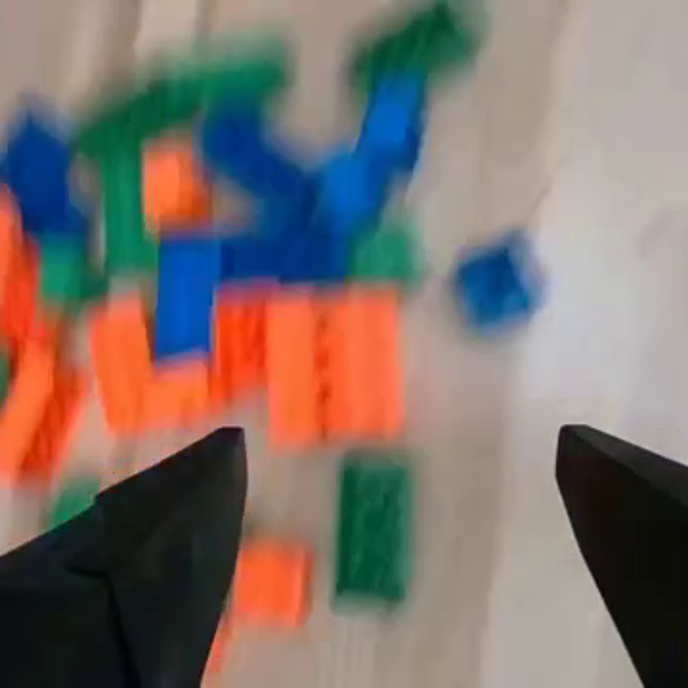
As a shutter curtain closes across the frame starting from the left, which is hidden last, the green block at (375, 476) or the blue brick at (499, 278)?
the blue brick
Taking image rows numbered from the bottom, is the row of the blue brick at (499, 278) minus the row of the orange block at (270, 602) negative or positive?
positive
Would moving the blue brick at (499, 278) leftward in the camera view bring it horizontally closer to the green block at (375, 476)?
yes
